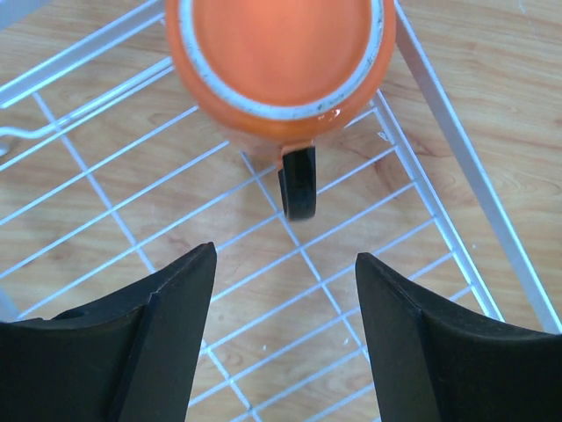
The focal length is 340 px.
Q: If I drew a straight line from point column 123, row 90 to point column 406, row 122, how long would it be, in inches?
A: Straight line: 8.1 inches.
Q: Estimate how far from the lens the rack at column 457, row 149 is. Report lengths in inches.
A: Estimated at 6.1 inches.
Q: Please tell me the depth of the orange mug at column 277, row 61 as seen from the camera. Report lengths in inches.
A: It's roughly 4.6 inches from the lens.
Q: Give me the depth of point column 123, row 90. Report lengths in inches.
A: 9.4 inches.
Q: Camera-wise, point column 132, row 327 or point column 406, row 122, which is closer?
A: Going with point column 132, row 327.
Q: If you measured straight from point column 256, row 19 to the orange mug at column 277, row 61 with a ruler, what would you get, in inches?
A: That's roughly 0.6 inches.
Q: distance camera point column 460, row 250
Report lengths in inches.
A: It's roughly 10.4 inches from the lens.
